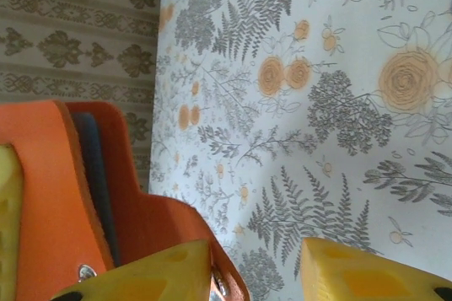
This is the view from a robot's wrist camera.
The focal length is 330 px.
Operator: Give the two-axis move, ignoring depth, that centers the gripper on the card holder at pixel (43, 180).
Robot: left 0.061 m and up 0.019 m
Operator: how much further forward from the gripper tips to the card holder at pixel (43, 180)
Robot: 0.010 m
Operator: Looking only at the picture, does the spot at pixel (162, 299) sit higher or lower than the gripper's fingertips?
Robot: lower
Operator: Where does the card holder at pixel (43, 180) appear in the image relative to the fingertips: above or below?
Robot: above
